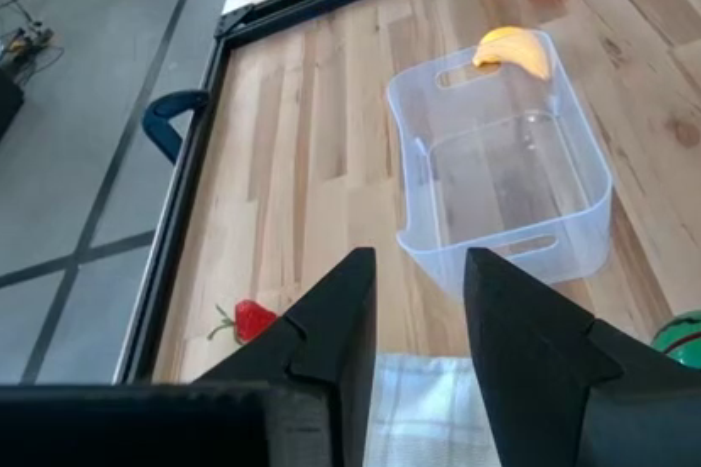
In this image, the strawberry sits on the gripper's left.
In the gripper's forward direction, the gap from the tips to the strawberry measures 29 cm.
